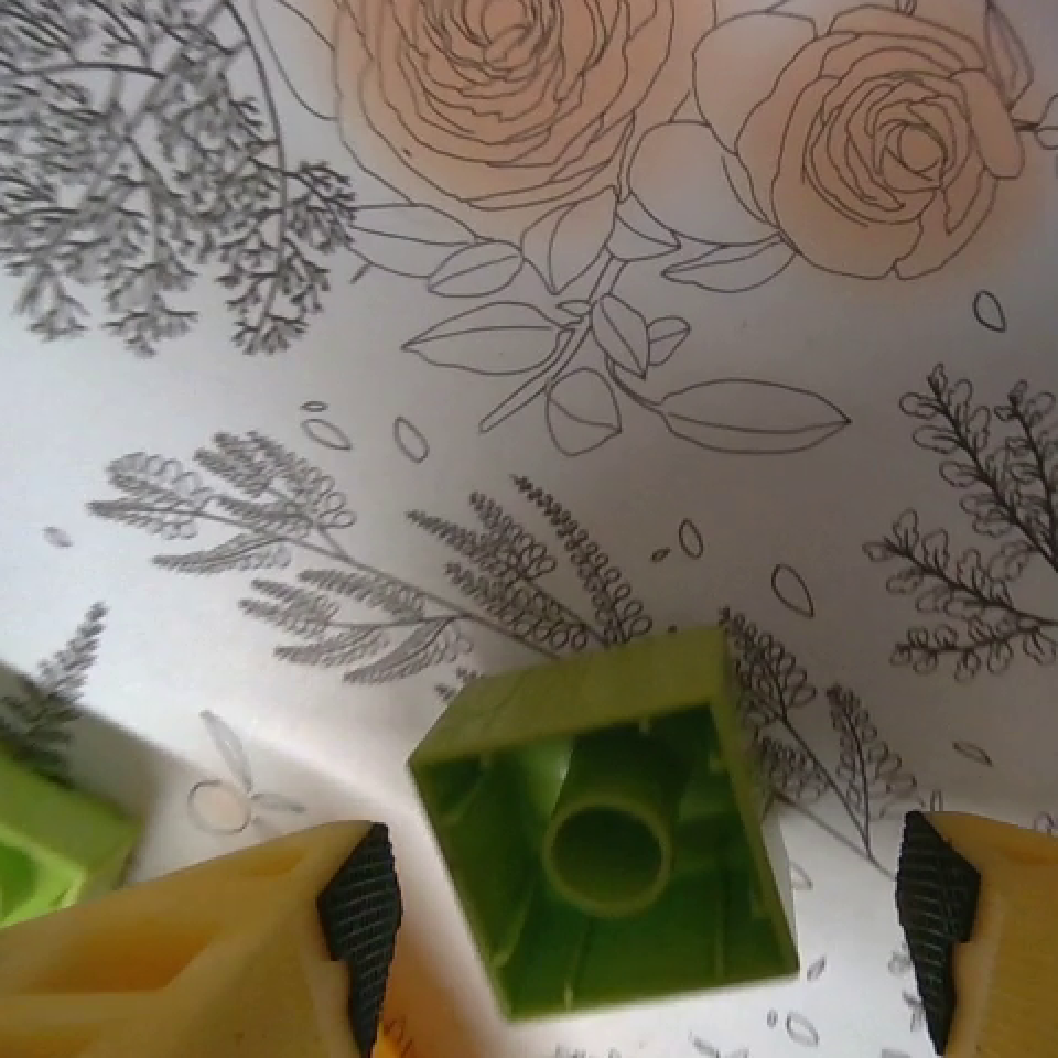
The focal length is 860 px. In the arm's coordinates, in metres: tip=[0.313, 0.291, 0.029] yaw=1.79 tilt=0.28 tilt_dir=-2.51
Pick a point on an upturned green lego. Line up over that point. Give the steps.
Upturned green lego: pixel (609, 849)
Going straight down, the gripper lands at: (647, 856)
Gap right in the picture ≈ -0.003 m
Gap up in the picture ≈ 0.003 m
Picture right, in the arm's axes = (cos(yaw), sin(yaw)) = (cos(1.79), sin(1.79)) = (-0.217, 0.976)
Picture up, in the arm's axes = (-sin(yaw), cos(yaw)) = (-0.976, -0.217)
Move = gap right * picture right + gap up * picture up = -0.003 * (-0.217, 0.976) + 0.003 * (-0.976, -0.217) = (-0.002, -0.004) m
New position = tip + move = (0.313, 0.291) + (-0.002, -0.004) = (0.311, 0.287) m
Distance to move = sqrt((-0.002)^2 + (-0.004)^2) = 0.004 m
Already lined up (within 0.02 m)? 0.004 < 0.02, so yes
